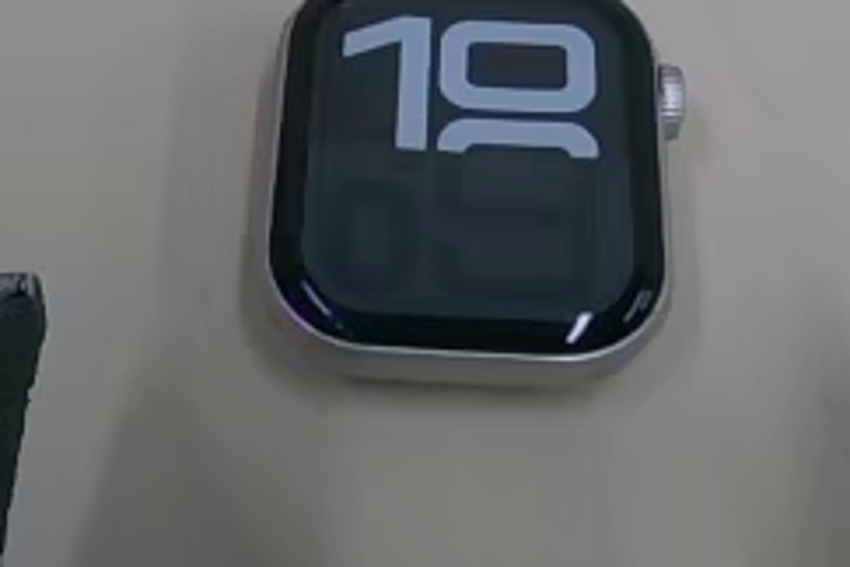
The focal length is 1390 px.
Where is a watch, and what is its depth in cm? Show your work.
Location: (470, 124)
Opposite edges: (264, 164), (665, 187)
Size in pixels = √((665 - 264)² + (187 - 164)²) = 402 px
Real size ≈ 3.6 cm
Distance from the camera = focal length × real size / size in pixels = 1390 × 3.6 / 402 = 12.4 cm
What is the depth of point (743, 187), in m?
0.133
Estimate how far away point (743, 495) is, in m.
0.117
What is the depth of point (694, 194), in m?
0.132
